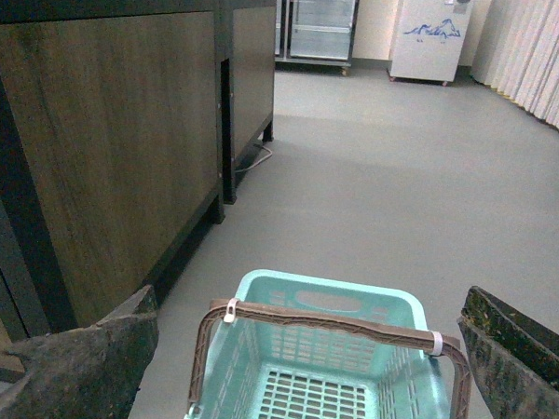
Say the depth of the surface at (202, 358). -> 371 mm
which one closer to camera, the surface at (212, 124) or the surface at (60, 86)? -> The surface at (60, 86)
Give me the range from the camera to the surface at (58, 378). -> 64 mm
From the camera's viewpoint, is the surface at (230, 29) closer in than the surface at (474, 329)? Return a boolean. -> False
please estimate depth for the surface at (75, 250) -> 489 mm
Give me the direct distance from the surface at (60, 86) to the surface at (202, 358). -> 348 mm
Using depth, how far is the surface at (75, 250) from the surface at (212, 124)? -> 560 mm
